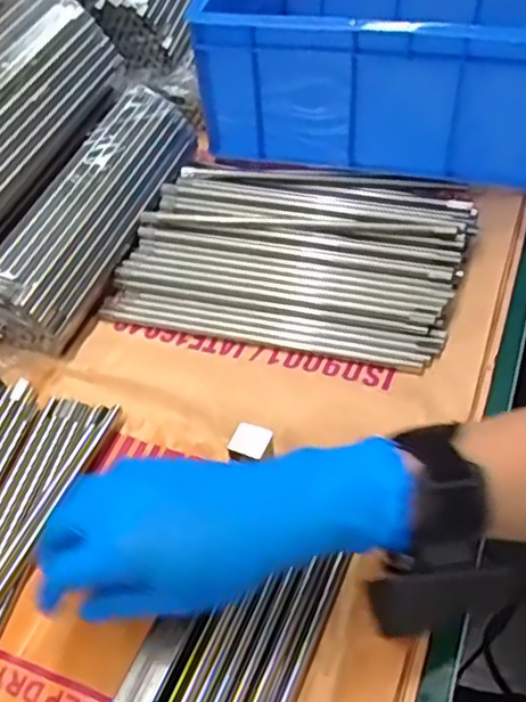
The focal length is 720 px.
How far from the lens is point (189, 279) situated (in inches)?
21.40

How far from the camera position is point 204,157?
0.64m

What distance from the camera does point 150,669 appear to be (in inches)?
14.16

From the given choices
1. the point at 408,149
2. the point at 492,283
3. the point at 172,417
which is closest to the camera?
the point at 172,417

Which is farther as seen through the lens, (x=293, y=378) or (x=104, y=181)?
(x=104, y=181)

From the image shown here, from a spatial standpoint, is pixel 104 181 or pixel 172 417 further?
pixel 104 181

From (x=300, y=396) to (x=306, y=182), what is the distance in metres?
0.21

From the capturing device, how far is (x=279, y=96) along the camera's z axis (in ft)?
1.91

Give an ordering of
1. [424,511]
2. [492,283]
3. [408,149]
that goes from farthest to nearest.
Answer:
[408,149] → [492,283] → [424,511]

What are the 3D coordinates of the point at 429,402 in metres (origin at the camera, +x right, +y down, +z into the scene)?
(0.105, 0.033, 0.461)

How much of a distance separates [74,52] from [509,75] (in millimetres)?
316

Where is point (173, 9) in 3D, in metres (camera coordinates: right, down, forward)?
(-0.078, -0.296, 0.628)

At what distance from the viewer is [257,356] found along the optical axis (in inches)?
19.77

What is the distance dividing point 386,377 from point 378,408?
31 millimetres

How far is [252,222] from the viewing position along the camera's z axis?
55.8 cm

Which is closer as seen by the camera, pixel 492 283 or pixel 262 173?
pixel 492 283

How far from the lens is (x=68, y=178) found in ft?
1.73

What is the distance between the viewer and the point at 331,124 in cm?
59.5

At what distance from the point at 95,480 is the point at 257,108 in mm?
361

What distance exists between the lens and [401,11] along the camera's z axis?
2.411 feet

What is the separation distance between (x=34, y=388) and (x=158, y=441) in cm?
10.3

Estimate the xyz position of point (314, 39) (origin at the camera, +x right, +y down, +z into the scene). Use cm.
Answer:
(3.7, -22.5, 52.6)

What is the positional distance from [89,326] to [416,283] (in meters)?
0.24
